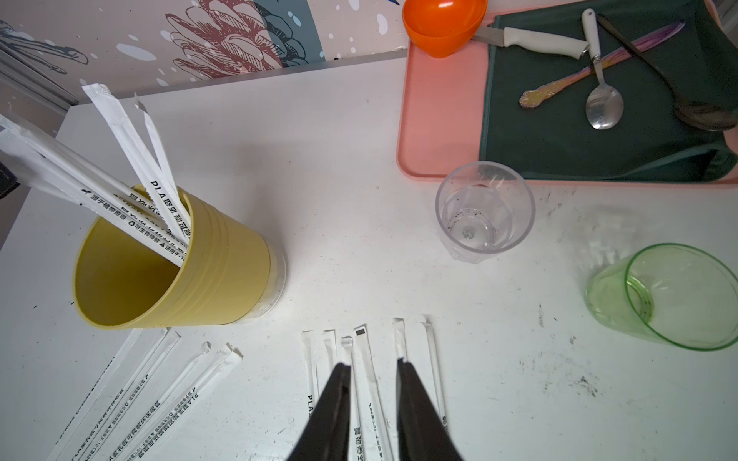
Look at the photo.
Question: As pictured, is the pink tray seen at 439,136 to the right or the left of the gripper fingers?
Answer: right

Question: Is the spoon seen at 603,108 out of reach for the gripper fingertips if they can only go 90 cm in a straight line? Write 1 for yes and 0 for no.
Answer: 0

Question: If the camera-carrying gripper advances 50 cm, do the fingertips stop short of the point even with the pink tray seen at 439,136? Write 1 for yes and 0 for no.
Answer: 0

